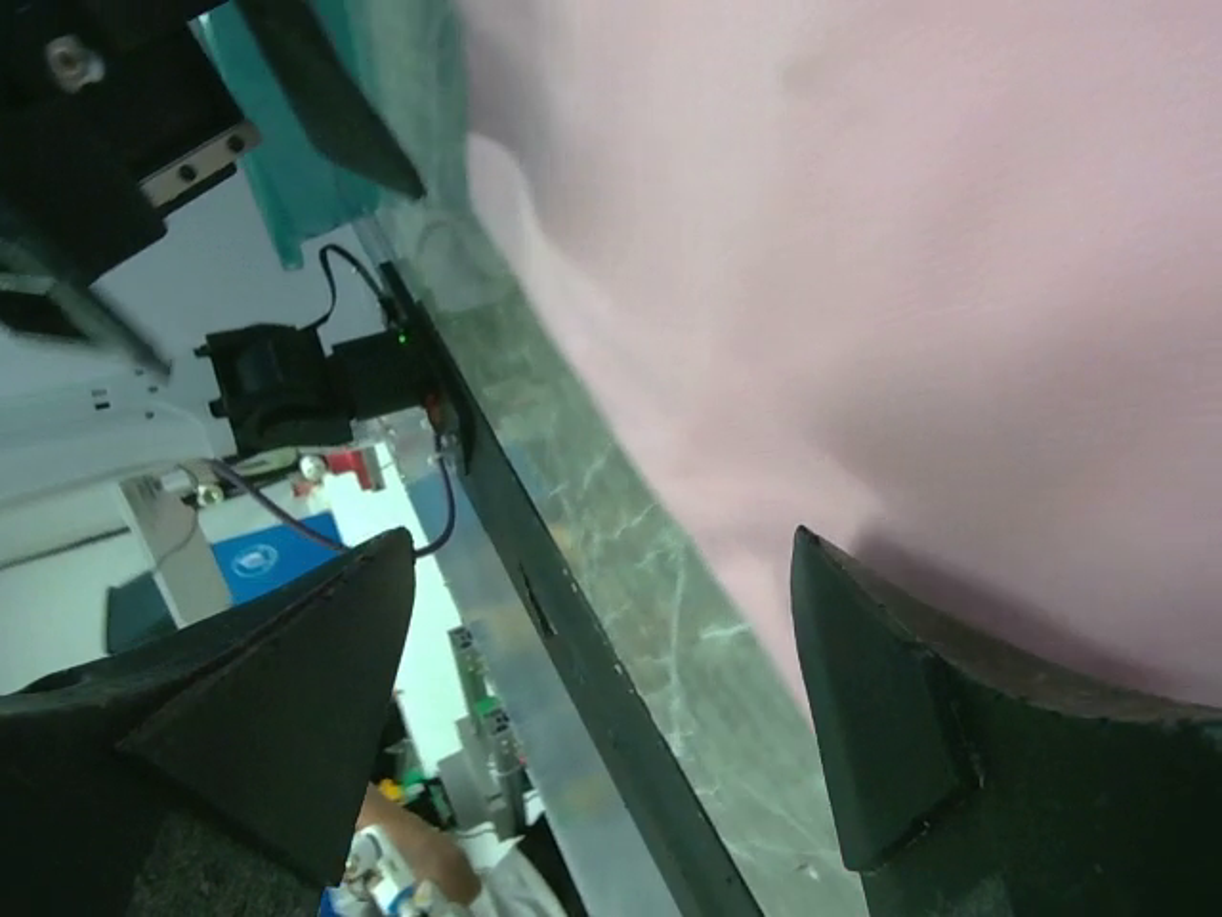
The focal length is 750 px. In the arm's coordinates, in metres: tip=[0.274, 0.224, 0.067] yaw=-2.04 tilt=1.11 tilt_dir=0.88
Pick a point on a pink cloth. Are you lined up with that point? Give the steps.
Pink cloth: pixel (871, 262)
Spot straight below the gripper: (826, 465)
Offset right in the image ≈ 0.001 m
Offset up in the image ≈ 0.049 m
Image right, in the arm's axes = (cos(yaw), sin(yaw)) = (cos(-2.04), sin(-2.04)) = (-0.452, -0.892)
Image up, in the arm's axes = (-sin(yaw), cos(yaw)) = (0.892, -0.452)
Move = offset right · image right + offset up · image up = 0.001 · (-0.452, -0.892) + 0.049 · (0.892, -0.452) = (0.043, -0.023) m
Goal = tip + move = (0.274, 0.224) + (0.043, -0.023) = (0.317, 0.201) m
Length of the move = √(0.043² + (-0.023)²) = 0.049 m
Lined up (within 0.02 m)? 0.049 ≥ 0.02, so no
